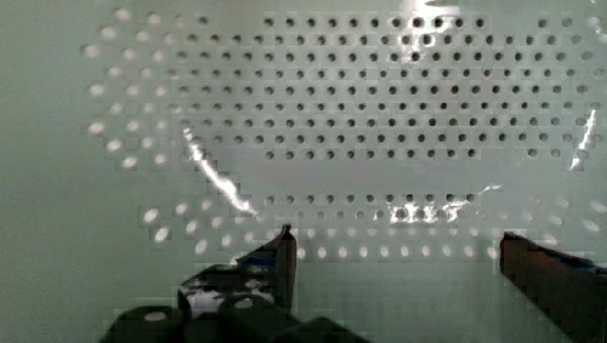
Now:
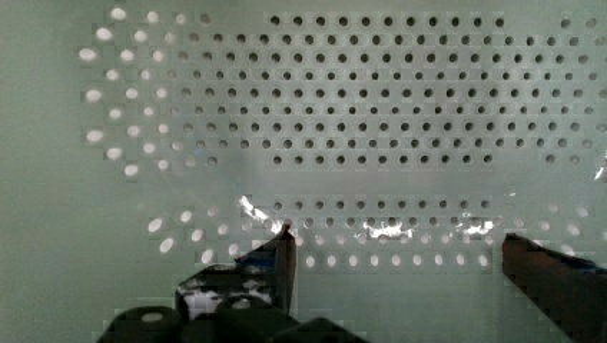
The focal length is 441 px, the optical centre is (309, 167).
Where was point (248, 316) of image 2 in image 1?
on the gripper
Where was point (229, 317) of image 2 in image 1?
on the gripper
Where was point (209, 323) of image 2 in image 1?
on the gripper
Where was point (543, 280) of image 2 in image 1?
on the gripper
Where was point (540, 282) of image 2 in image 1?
on the gripper
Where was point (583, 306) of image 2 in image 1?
on the gripper
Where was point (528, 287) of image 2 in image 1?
on the gripper
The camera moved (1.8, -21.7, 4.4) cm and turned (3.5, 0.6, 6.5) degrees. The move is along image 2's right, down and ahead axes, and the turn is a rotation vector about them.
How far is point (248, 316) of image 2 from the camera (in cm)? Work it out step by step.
In image 1: it moves with the camera, so can't triangulate
Depth ~ 9.8 cm
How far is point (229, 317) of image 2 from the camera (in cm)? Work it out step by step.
In image 1: it moves with the camera, so can't triangulate
Depth ~ 9.9 cm
